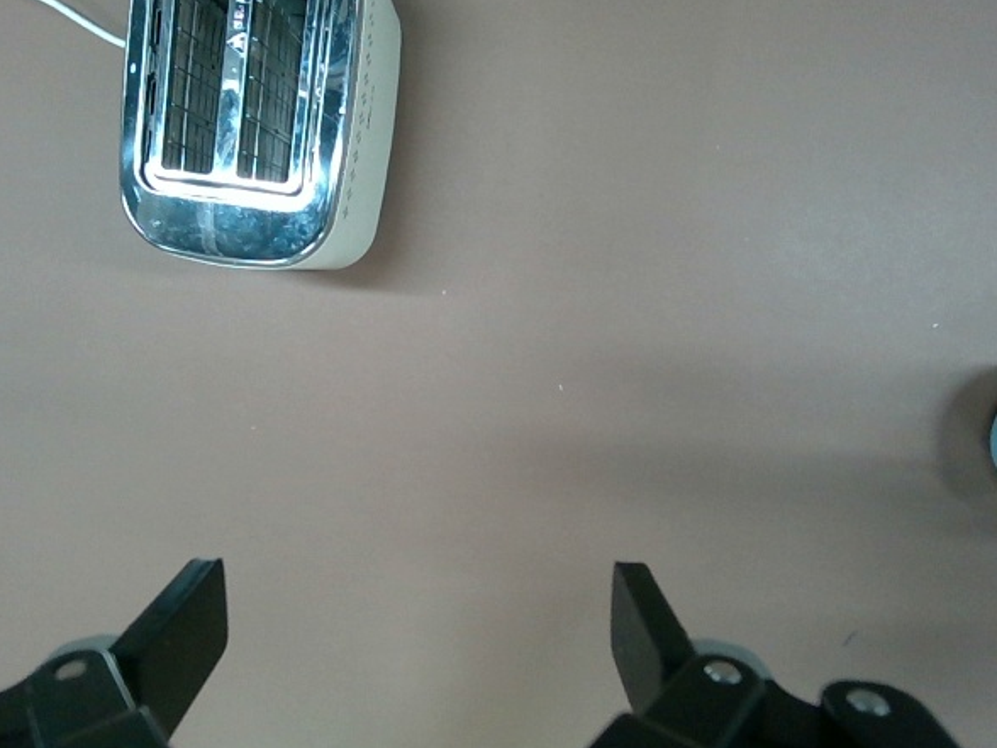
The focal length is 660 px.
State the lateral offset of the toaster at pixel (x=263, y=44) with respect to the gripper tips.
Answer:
It comes to 127 millimetres left.
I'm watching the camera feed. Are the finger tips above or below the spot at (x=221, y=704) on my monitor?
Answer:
The finger tips appear above the spot at (x=221, y=704) in the picture.
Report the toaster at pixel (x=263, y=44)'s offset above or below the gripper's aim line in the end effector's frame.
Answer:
Looks like 250 millimetres up.
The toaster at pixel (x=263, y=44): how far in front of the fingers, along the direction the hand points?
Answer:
313 millimetres along the approach axis.
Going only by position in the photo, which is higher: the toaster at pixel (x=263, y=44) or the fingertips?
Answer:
The toaster at pixel (x=263, y=44) is higher in the photo.
